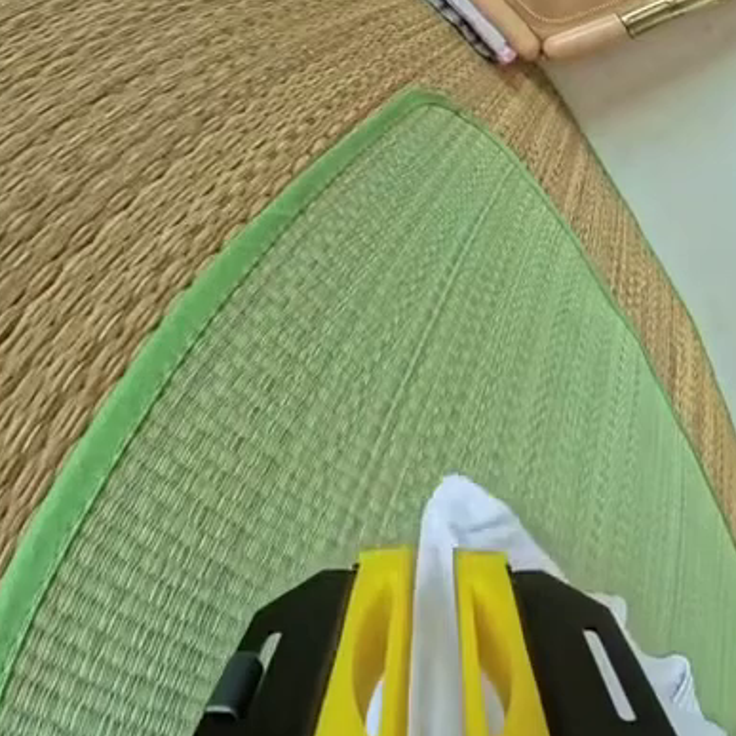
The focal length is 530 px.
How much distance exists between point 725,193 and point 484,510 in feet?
2.252

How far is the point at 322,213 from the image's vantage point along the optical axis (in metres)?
0.288

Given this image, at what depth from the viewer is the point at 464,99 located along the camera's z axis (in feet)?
1.589

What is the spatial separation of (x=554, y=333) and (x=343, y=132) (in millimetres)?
230

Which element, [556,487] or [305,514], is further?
[556,487]

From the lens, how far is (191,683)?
153 millimetres

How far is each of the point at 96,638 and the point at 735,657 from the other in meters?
0.887

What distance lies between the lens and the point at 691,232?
2.430ft

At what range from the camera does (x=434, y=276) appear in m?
0.341

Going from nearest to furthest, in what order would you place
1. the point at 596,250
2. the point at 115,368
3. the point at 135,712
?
the point at 135,712 → the point at 115,368 → the point at 596,250

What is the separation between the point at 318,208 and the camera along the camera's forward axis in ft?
0.941

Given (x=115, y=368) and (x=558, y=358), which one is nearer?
(x=115, y=368)

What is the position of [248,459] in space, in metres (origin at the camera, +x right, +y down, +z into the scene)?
(-0.047, 0.033, 0.205)

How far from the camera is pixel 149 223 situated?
0.217 m

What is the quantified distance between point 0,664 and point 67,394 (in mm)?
88

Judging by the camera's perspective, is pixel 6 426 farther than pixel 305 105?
No

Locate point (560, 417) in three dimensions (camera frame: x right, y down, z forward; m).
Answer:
(0.148, 0.033, 0.400)

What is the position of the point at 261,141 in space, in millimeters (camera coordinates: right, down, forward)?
(-56, -121, 281)

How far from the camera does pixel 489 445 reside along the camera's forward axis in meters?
0.320

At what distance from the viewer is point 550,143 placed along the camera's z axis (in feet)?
1.973

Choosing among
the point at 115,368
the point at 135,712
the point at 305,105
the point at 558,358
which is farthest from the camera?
the point at 558,358

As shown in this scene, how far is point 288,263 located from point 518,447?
0.188 m

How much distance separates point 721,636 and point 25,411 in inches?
32.61
